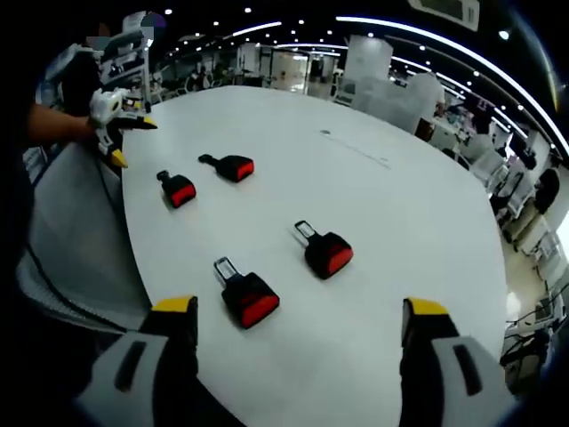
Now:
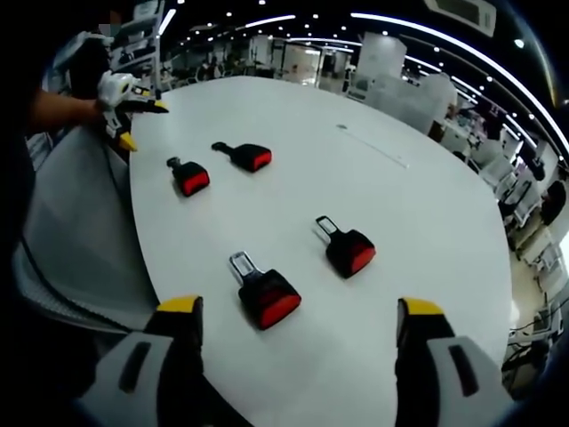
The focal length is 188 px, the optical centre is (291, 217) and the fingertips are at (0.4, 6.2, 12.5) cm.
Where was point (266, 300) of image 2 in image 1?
[247, 301]
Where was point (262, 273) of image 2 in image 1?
[243, 276]
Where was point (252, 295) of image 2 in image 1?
[234, 297]
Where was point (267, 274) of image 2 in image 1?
[247, 277]
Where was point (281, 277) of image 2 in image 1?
[260, 279]
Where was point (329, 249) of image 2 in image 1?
[307, 252]
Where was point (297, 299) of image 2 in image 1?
[276, 300]
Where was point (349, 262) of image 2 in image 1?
[326, 264]
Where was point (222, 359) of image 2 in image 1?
[212, 360]
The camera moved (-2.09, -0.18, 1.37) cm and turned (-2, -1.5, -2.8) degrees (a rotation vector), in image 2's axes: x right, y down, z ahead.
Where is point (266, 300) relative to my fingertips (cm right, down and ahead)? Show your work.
Match in image 1: (247, 301)
Lens distortion: too large to triangulate
Estimated depth ≈ 15.9 cm
Right of the camera ≈ -2.3 cm
Down from the camera ≈ 7.5 cm
Offset = (right, down, depth) - fingertips = (-2.3, 7.5, 15.9) - (0.4, 6.2, 12.5) = (-2.7, 1.3, 3.4) cm
Between the fingers? no
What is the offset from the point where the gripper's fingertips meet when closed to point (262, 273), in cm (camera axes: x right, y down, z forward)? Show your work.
Match in image 1: (243, 276)
Lens distortion: too large to triangulate
Estimated depth ≈ 19.5 cm
Right of the camera ≈ -3.1 cm
Down from the camera ≈ 6.0 cm
Offset = (right, down, depth) - fingertips = (-3.1, 6.0, 19.5) - (0.4, 6.2, 12.5) = (-3.5, -0.2, 7.0) cm
Between the fingers? no
